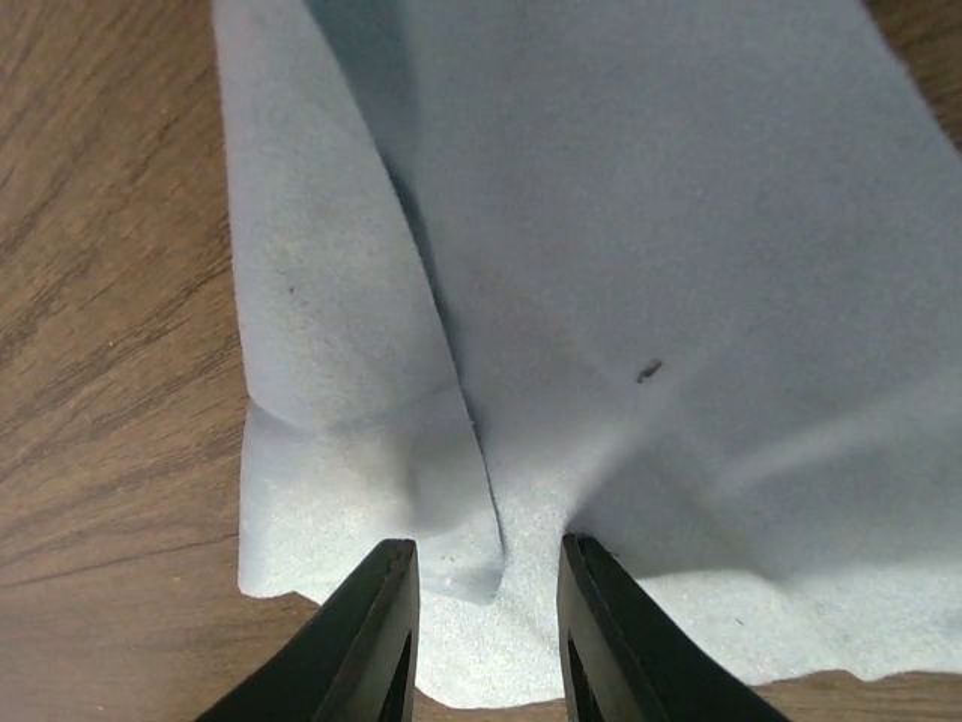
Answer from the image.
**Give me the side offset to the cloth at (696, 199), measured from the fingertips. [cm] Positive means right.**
+2.0

